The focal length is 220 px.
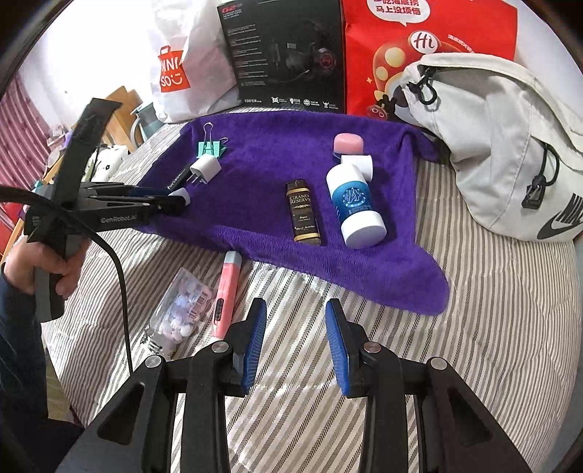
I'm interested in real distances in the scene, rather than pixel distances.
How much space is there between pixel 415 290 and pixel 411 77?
0.221m

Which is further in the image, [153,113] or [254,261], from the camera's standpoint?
[153,113]

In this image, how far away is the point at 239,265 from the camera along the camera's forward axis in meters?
0.193

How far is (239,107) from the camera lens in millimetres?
390

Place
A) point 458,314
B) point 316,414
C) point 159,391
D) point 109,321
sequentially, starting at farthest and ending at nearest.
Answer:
1. point 109,321
2. point 458,314
3. point 316,414
4. point 159,391

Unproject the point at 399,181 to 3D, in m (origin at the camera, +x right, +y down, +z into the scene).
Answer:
(0.108, -0.070, 0.210)

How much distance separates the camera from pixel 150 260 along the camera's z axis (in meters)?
0.221

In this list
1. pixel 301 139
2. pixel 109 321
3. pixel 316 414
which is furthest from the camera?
pixel 301 139

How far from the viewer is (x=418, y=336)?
0.149m

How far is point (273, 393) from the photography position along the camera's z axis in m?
0.142

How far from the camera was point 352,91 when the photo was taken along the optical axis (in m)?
0.264

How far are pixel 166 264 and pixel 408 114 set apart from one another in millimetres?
359

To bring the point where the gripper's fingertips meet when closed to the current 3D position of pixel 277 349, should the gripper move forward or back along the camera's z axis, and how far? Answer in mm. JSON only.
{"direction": "forward", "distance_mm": 31}

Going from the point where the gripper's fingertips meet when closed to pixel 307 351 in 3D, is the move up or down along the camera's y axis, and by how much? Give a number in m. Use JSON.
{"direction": "down", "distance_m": 0.043}

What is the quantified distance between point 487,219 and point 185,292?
0.303 meters

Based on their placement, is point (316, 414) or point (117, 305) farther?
point (117, 305)

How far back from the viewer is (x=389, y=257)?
0.155m

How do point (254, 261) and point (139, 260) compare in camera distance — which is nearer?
point (254, 261)

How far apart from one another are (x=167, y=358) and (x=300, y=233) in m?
0.165

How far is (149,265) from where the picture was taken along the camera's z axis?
21.8 centimetres

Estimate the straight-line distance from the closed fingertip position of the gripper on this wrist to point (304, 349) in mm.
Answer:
51

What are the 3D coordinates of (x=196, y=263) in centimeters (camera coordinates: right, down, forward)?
(-10.1, 1.7, 21.0)

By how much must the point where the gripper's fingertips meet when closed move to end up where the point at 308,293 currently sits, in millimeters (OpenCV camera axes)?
(9, 1, 52)

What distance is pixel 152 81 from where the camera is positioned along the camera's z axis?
31.8 cm

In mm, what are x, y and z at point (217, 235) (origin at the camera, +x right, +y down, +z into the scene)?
(-67, -10, 181)

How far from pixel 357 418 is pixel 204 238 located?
198 mm

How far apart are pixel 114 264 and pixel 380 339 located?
32.2 centimetres
